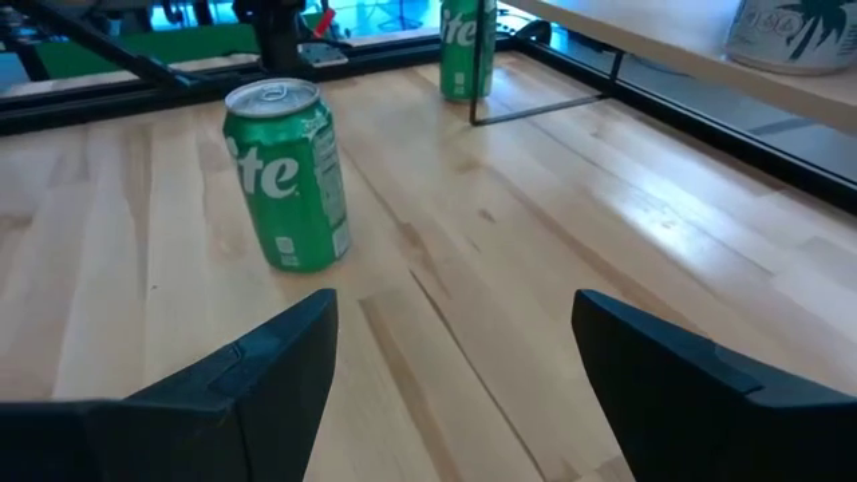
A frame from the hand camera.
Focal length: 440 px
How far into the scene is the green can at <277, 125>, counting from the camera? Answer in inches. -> Roughly 9.5 in.
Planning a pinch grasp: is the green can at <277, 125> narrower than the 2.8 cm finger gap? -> No.
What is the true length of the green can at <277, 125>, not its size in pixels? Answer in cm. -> Roughly 12.6 cm.
